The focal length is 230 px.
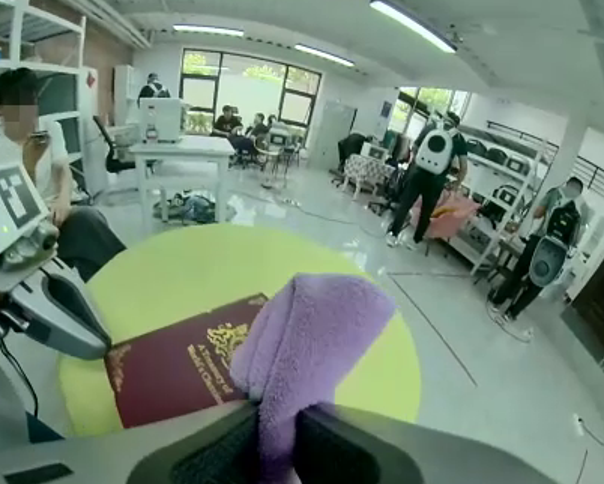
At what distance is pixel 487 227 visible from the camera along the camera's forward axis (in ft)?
10.07

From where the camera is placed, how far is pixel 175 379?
0.18m

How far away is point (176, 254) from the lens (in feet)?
1.43

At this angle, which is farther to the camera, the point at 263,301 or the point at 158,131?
the point at 158,131

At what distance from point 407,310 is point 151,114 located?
2.39 metres

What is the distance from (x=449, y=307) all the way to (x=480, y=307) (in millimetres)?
593

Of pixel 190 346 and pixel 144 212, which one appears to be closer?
pixel 190 346

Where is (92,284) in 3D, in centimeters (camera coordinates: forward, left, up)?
(30.4, 37.6, -6.1)

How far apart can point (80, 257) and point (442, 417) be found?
2.04 m

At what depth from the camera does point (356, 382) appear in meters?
0.29

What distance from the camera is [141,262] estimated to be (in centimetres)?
38.9

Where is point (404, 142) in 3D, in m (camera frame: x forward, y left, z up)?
(7.084, -3.358, 3.340)

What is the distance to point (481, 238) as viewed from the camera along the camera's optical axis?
3.50 metres

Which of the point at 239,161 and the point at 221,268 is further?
the point at 239,161

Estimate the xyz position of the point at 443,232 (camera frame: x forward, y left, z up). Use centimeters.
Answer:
(301.6, -202.1, 19.7)

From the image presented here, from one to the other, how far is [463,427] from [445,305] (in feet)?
4.18

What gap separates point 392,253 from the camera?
2.76 m

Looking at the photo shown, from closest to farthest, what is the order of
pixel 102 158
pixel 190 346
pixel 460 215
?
pixel 190 346, pixel 102 158, pixel 460 215

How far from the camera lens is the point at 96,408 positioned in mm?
153

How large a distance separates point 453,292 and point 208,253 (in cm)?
274.0

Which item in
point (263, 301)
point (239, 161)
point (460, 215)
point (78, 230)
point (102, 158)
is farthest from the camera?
point (239, 161)

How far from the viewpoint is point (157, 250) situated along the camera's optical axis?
431 millimetres

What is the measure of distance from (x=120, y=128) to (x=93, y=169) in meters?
1.35
